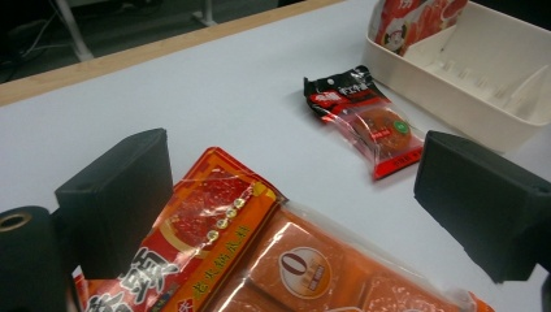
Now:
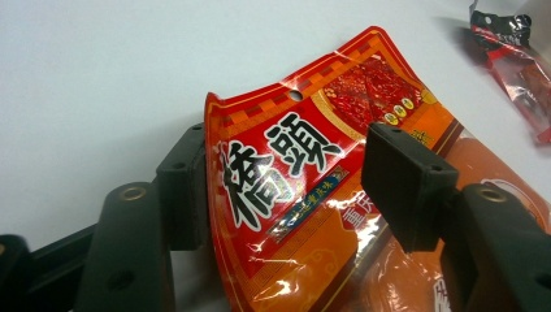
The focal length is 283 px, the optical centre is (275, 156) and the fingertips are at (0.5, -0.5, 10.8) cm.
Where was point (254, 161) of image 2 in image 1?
[107, 304]
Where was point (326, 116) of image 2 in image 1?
[169, 241]
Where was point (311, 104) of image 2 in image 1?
[159, 235]
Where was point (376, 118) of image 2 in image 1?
[209, 228]
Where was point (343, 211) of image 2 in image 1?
out of view
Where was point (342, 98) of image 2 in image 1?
[184, 219]
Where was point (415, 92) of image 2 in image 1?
[247, 189]
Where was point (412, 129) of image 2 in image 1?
[237, 226]
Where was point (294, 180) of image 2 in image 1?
[138, 306]
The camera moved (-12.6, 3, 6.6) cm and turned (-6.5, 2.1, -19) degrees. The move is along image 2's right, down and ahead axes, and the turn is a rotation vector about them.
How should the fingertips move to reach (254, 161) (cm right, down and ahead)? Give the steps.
Match in image 1: (107, 304)
Lens distortion: small
Without the rotation = (107, 304) rotated by (6.5, -2.1, 19) degrees = (66, 207)
Parallax in x = 66 - 254 = -188 px
Pixels from centre = 66 - 275 = -209 px
Depth = (focal length × move right - pixels from centre × move ahead) / parallax = (283 × (-12.6) - (-209) × 6.6) / (-188) = (-3565.8 - (-1379.4)) / (-188) = -2186.4 / (-188) = 11.6 cm
Right of the camera = (x - centre x) × depth / focal length = (254 - 275) × 11.6 / 283 = -0.9 cm
Down from the camera = (y - centre y) × depth / focal length = (161 - 156) × 11.6 / 283 = 0.2 cm
From the fingertips = (right, down, depth) - fingertips = (-0.9, 0.2, 11.6) - (0.5, -0.5, 10.8) = (-1.4, 0.7, 0.8) cm
Would the fingertips close on that exact spot? maybe
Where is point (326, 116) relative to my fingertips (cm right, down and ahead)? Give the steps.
Match in image 1: (169, 241)
Lens distortion: small
Without the rotation = (169, 241) rotated by (6.5, -2.1, 19) degrees = (143, 168)
Parallax in x = 143 - 326 = -183 px
Pixels from centre = 143 - 275 = -132 px
Depth = (focal length × move right - pixels from centre × move ahead) / parallax = (283 × (-12.6) - (-132) × 6.6) / (-183) = (-3565.8 - (-871.2)) / (-183) = -2694.6 / (-183) = 14.7 cm
Right of the camera = (x - centre x) × depth / focal length = (326 - 275) × 14.7 / 283 = 2.6 cm
Down from the camera = (y - centre y) × depth / focal length = (116 - 156) × 14.7 / 283 = -2.1 cm
From the fingertips = (right, down, depth) - fingertips = (2.6, -2.1, 14.7) - (0.5, -0.5, 10.8) = (2.1, -1.6, 3.9) cm
Would the fingertips close on that exact spot? no
